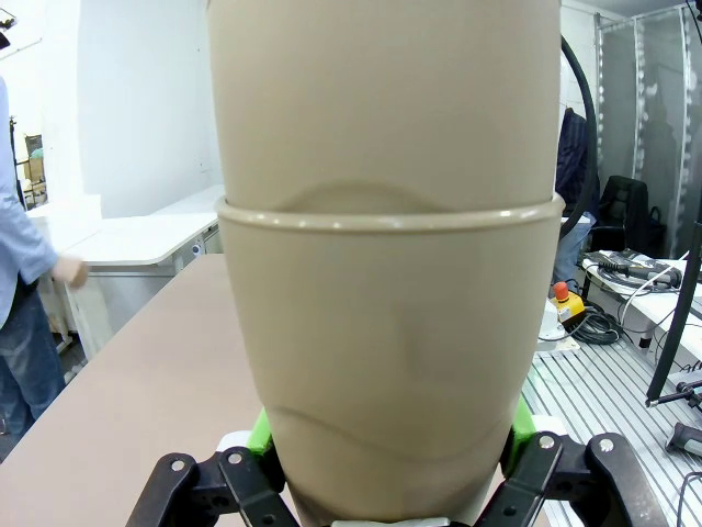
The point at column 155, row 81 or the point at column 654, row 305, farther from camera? the point at column 155, row 81
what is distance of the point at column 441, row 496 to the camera about 0.086 m
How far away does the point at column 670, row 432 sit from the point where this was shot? about 0.510 m
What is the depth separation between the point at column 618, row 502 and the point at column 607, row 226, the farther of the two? about 2.364 m
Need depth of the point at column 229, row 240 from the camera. about 0.074 m
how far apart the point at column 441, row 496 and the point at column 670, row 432 about 0.734 m
